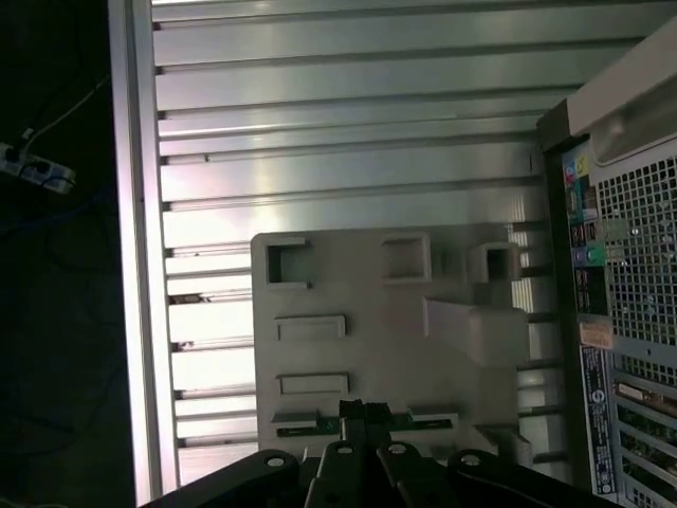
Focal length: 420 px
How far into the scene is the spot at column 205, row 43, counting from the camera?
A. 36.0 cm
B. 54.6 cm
A
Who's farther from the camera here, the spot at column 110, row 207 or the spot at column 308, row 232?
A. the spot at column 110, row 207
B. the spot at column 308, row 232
A
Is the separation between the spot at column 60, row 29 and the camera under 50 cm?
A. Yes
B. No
B
